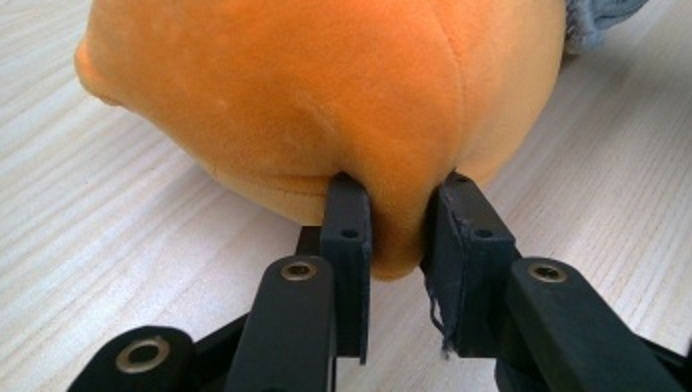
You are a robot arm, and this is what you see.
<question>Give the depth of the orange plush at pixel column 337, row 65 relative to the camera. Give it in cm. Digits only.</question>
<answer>7.5</answer>
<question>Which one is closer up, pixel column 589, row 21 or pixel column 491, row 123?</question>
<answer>pixel column 491, row 123</answer>
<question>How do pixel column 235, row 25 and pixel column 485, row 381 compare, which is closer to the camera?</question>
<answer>pixel column 235, row 25</answer>
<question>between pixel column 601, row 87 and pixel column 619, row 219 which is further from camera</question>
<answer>pixel column 601, row 87</answer>
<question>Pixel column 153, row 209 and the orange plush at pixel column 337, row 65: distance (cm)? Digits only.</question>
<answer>10.9</answer>
